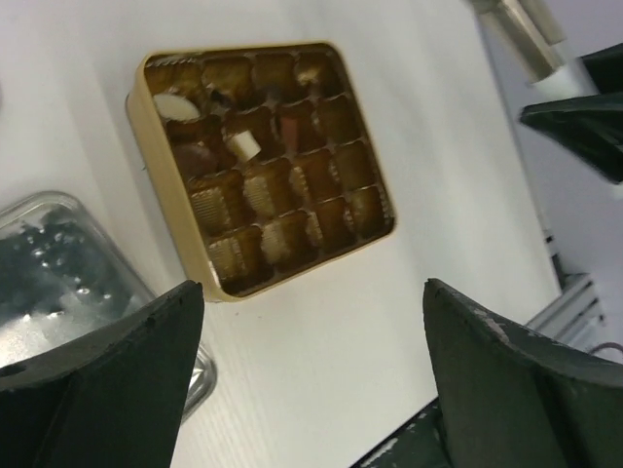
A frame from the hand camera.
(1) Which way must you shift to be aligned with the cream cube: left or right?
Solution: left
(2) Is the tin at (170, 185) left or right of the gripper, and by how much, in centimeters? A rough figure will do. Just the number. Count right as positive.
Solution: -10
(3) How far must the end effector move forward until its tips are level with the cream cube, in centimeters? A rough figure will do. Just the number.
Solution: 18
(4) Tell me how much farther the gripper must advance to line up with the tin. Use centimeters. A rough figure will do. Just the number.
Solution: 13
